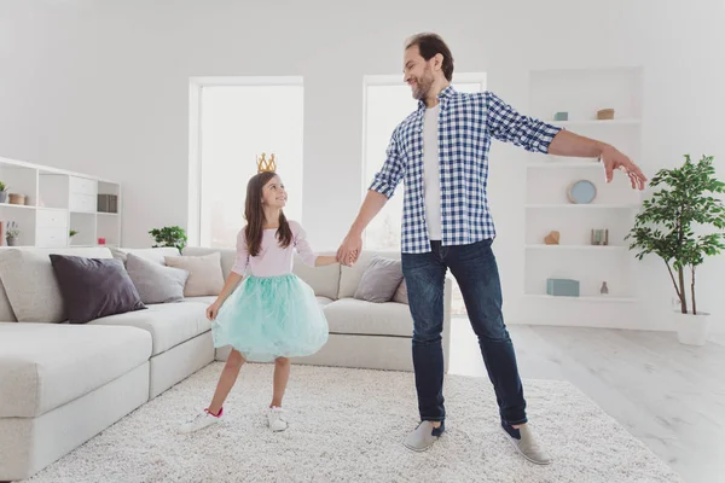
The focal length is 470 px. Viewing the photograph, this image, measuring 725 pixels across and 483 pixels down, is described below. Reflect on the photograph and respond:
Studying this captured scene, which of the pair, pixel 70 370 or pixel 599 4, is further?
pixel 599 4

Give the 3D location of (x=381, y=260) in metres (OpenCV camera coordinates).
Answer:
(0.14, 0.14, 3.48)

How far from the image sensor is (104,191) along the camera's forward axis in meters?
5.31

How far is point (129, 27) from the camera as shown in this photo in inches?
208

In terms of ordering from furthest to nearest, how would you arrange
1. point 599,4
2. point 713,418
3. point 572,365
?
point 599,4, point 572,365, point 713,418

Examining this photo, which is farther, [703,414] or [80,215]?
[80,215]

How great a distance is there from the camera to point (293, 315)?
204cm

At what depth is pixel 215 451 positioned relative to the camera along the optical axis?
5.96 feet

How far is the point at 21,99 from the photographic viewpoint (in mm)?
5328

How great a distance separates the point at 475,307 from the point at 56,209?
4471mm

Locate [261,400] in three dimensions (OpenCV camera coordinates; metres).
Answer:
(-0.52, 0.81, 2.39)

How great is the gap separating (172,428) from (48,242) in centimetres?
344

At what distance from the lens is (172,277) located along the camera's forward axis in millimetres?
3195

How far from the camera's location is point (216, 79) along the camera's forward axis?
529 centimetres

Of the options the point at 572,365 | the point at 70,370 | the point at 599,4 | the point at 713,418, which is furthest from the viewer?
the point at 599,4

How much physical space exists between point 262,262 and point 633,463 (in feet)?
5.60

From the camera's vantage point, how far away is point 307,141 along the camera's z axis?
5.13 metres

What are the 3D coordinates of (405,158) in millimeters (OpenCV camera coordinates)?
(173, -333, 1879)

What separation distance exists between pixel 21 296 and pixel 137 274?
733 mm

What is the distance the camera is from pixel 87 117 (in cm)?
533

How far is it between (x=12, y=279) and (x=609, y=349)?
161 inches

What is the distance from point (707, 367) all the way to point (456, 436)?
2496 mm

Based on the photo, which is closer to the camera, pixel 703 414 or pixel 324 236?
pixel 703 414
